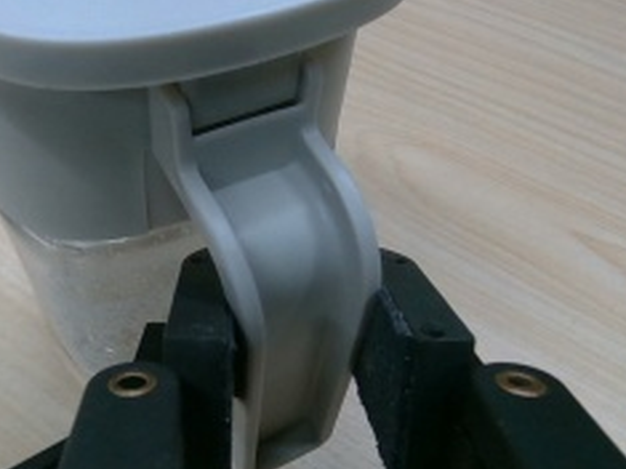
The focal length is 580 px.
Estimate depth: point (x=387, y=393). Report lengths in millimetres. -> 83 mm
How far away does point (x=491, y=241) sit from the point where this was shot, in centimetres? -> 20.3 cm
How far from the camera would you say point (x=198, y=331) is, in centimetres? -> 7.5 cm
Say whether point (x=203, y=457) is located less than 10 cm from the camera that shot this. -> yes
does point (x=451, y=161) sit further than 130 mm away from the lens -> yes
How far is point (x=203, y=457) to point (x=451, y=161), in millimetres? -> 172 mm
